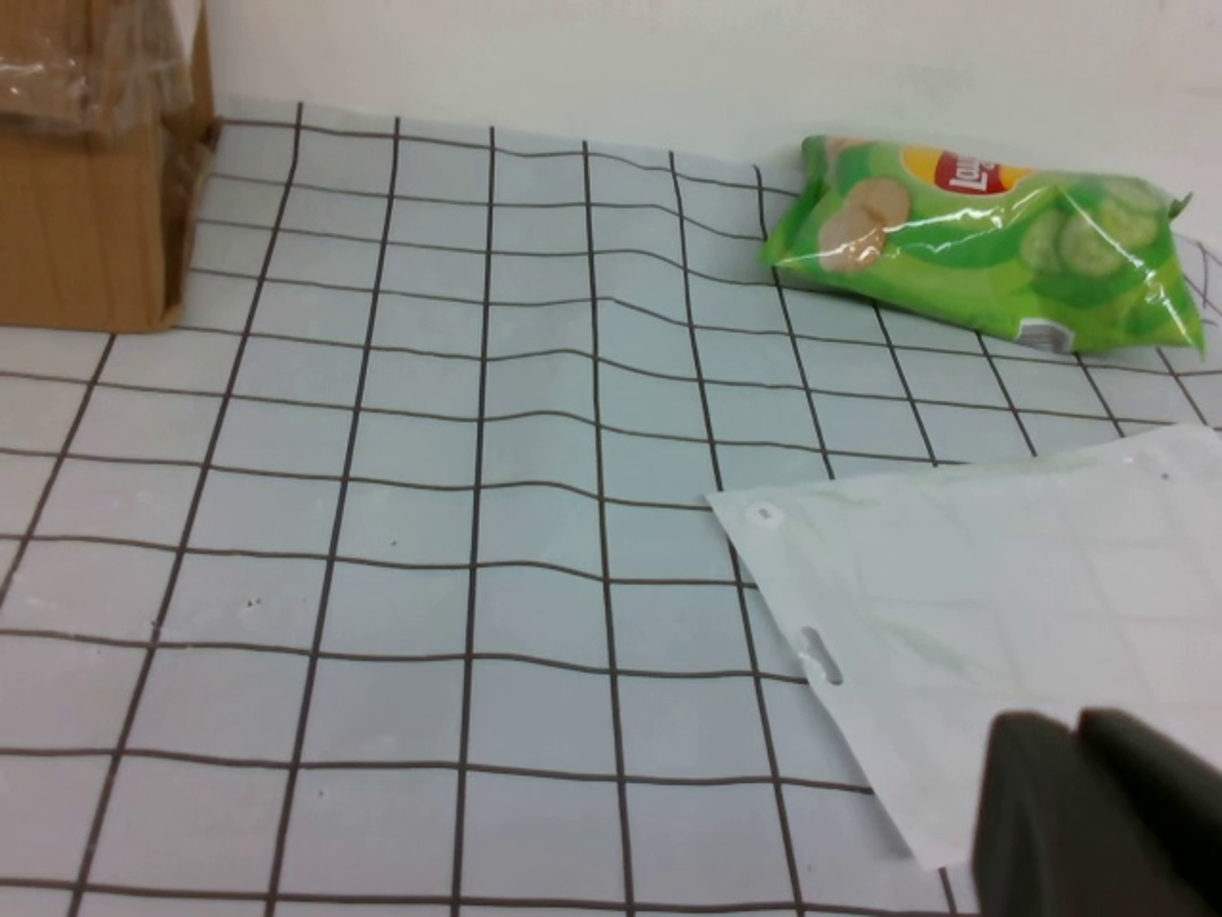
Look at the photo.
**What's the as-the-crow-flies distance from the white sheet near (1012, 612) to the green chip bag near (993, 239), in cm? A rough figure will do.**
Looks like 24 centimeters.

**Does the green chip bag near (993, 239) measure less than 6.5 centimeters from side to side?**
No

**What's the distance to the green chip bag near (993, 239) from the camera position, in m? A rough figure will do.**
Roughly 0.62 meters.

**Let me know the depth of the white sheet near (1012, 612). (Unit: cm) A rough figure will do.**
Estimated at 47 centimeters.

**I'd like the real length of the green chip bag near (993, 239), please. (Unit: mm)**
About 209 millimeters, I think.

